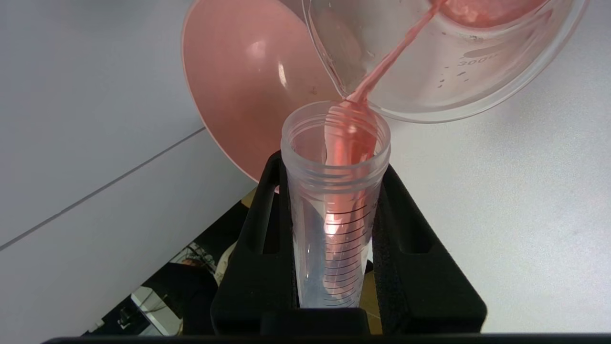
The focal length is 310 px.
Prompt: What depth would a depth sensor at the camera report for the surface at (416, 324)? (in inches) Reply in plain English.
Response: It's about 2.5 inches away.

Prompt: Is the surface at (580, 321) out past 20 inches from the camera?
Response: No

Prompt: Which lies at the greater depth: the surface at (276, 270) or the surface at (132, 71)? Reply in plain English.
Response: The surface at (132, 71), by depth.

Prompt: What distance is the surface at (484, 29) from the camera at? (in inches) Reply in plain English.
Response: It's 6.6 inches away.

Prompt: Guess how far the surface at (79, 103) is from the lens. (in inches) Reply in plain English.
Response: It's roughly 10.2 inches from the lens.

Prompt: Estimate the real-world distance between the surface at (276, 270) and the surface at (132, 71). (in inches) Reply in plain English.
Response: Best guess: 11.0 inches.

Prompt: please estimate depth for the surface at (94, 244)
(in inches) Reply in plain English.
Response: Roughly 15.8 inches from the viewpoint.

